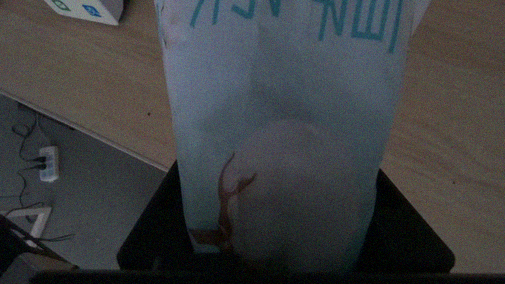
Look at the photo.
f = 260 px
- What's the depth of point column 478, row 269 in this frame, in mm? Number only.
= 220
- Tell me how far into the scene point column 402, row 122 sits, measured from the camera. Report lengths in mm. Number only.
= 237
